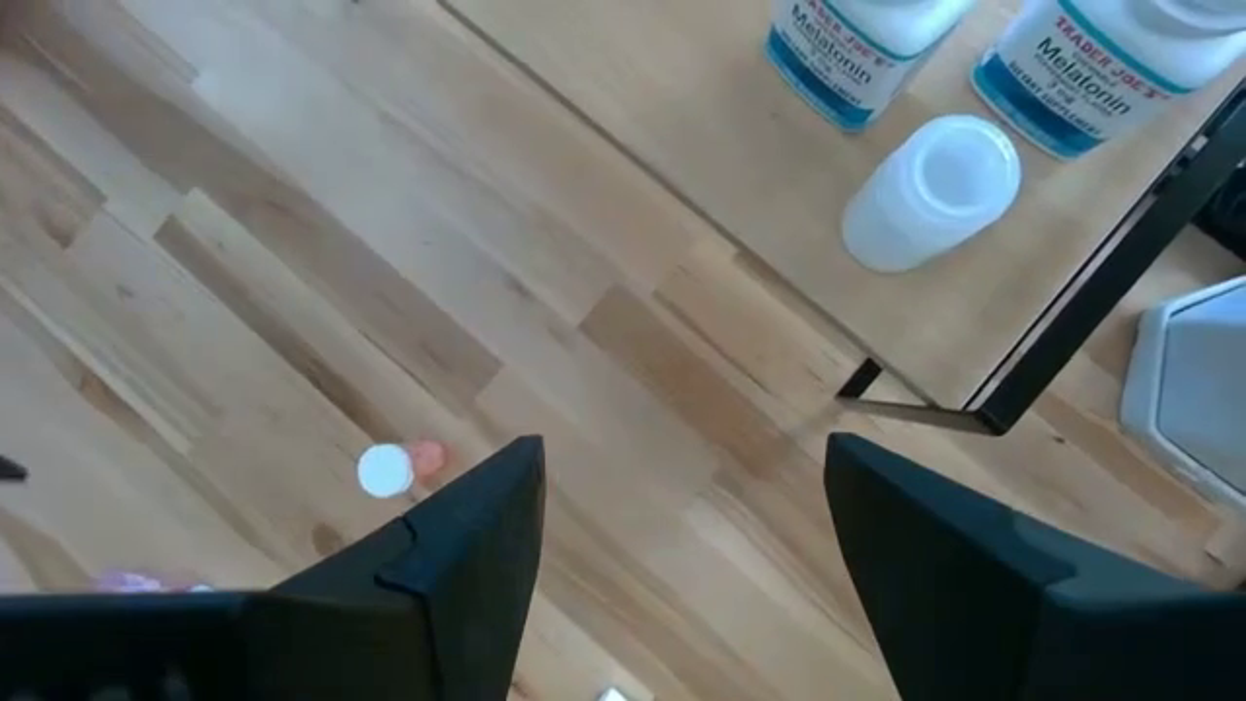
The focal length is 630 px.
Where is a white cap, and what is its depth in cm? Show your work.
Position in the image: (941, 191)
Edges: (891, 154), (967, 237)
Apparent span = √((967 - 891)² + (237 - 154)²) = 113 px
Real span ≈ 3.0 cm
Depth = focal length × real span / apparent span = 630 × 3.0 / 113 = 16.7 cm
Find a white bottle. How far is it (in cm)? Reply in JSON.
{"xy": [1093, 61], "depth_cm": 17.6}
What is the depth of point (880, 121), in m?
0.225
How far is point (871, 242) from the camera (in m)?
0.201
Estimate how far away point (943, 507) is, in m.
0.075
